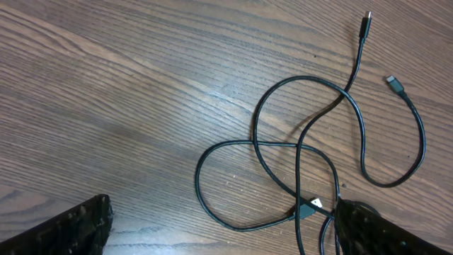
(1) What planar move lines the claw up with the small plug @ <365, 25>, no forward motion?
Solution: 18.1 centimetres to the right, 6.1 centimetres up
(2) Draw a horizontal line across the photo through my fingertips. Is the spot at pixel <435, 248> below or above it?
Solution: below
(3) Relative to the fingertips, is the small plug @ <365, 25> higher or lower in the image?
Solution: higher
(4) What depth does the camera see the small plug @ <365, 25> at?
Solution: 29.7 centimetres
